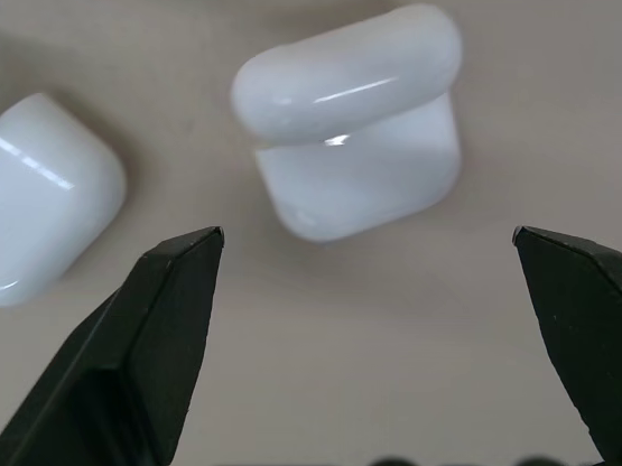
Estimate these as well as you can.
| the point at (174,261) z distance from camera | 7.8cm. |
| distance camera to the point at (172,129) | 10.6cm. |
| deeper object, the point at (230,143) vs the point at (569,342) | The point at (230,143). |
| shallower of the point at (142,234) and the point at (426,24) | The point at (426,24). |
